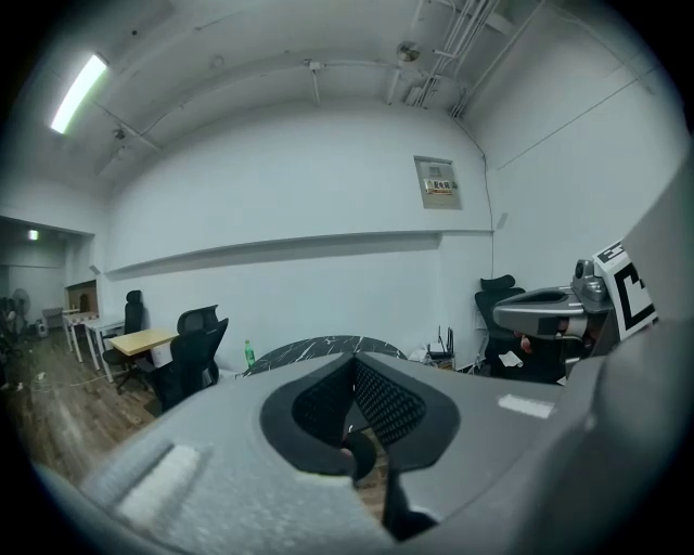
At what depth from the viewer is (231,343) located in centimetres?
129.1

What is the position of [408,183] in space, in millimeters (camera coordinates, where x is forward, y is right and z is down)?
(1281, 509, -791)

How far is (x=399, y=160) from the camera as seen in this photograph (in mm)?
1279

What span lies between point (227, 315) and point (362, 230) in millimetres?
1445

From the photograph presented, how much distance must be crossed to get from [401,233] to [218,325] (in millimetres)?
1601

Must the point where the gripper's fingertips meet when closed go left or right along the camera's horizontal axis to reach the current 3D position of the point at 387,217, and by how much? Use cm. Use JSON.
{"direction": "right", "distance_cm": 29.6}

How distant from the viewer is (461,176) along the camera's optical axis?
4.355 ft

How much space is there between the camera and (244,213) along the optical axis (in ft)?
3.926

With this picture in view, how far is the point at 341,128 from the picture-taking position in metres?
1.246

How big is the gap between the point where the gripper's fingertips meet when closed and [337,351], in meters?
0.860

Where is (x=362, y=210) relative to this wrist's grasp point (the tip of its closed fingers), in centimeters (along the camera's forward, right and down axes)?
(114.3, 9.4, -55.8)

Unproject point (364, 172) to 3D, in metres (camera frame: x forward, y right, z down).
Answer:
(1.256, 0.126, -0.859)

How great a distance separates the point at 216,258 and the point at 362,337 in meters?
1.487

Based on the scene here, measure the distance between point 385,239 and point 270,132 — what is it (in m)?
1.537

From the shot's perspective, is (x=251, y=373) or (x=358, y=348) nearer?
(x=251, y=373)

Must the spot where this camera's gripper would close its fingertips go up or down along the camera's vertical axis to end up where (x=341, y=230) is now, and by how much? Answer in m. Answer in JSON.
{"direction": "up", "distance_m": 0.393}

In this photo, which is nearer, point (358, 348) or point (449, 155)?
point (358, 348)

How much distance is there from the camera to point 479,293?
49.11 inches

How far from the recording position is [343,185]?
1244 millimetres

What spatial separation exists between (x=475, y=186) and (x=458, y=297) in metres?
1.168

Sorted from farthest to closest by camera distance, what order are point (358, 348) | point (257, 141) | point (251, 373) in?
point (257, 141), point (358, 348), point (251, 373)

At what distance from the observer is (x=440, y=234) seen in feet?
4.453

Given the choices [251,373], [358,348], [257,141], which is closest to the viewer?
[251,373]

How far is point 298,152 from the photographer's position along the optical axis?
1.222m

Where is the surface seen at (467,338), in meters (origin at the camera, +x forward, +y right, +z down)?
(1.345, 1.159, 0.639)

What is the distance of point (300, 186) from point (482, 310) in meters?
1.850

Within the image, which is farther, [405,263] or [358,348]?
[405,263]
